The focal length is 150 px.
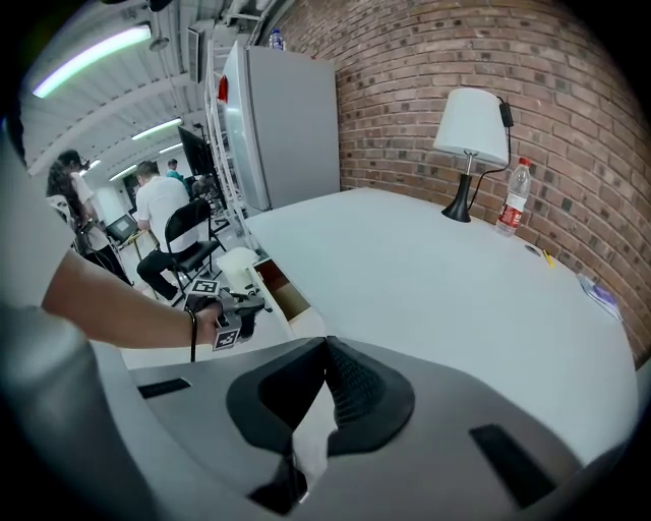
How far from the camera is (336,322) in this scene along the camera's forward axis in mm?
171

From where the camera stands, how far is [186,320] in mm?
215

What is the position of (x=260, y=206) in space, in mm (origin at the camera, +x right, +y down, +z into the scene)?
(-324, -279, 704)

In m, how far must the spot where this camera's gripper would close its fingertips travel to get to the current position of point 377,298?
0.112

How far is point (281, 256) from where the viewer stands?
28.1cm

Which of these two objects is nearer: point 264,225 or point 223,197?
point 264,225

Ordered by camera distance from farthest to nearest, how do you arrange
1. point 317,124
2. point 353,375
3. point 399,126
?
point 317,124 → point 399,126 → point 353,375

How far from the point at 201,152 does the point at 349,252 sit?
2.749 metres

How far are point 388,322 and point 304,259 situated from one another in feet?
0.549

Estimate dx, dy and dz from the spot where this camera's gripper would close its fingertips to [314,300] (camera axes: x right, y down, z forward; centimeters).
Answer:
(-0.8, -0.3, 9.1)

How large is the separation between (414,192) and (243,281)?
1.063m

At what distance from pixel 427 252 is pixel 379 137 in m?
0.733

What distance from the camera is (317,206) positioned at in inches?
19.91

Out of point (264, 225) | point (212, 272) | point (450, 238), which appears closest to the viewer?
point (450, 238)

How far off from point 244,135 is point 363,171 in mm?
652

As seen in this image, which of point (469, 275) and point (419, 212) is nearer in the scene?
point (469, 275)

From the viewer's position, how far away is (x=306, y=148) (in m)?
0.687

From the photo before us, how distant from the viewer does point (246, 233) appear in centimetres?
122.5

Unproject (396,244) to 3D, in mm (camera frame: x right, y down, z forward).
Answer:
(137, -35, 285)

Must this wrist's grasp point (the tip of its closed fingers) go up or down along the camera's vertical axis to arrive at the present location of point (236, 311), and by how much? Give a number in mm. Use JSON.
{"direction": "down", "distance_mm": 59}

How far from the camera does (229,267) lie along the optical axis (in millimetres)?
838

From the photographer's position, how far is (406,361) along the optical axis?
2.73 inches

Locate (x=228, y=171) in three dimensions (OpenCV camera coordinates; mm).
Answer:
(-709, -660, 910)

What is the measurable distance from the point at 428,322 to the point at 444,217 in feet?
1.275

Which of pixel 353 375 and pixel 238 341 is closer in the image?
pixel 353 375

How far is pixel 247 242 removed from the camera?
151.0 centimetres

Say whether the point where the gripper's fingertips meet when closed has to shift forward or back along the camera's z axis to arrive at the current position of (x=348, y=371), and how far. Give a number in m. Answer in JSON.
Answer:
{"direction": "back", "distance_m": 0.027}
